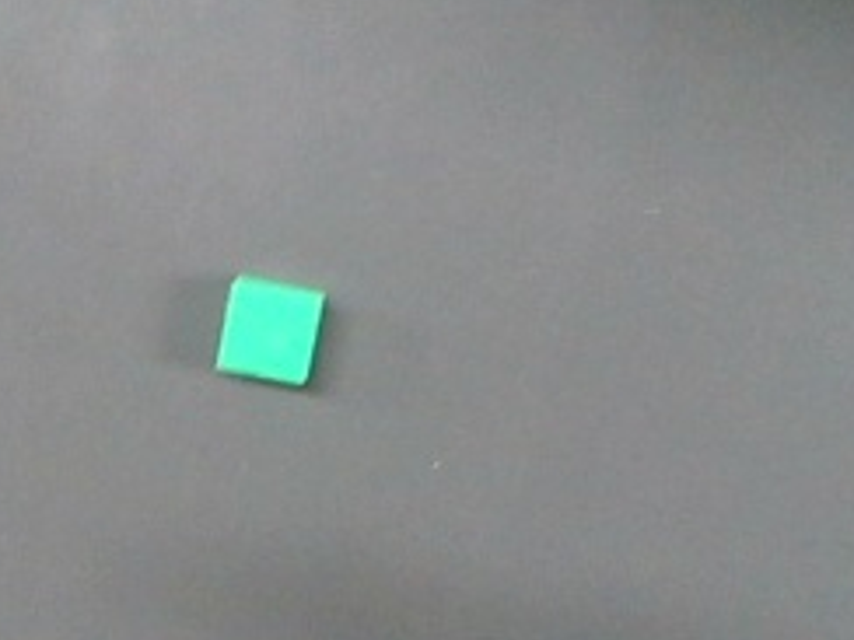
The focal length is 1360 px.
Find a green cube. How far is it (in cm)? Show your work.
Pixel: (267, 340)
Endpoints: (261, 378), (279, 285)
Apparent size = √((279 − 261)² + (378 − 285)²) = 95 px
Real size ≈ 3.7 cm
Distance from the camera = focal length × real size ÷ apparent size = 1360 × 3.7 ÷ 95 = 53.0 cm
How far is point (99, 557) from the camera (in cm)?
57.7
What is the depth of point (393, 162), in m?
0.55
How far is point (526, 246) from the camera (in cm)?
55.6
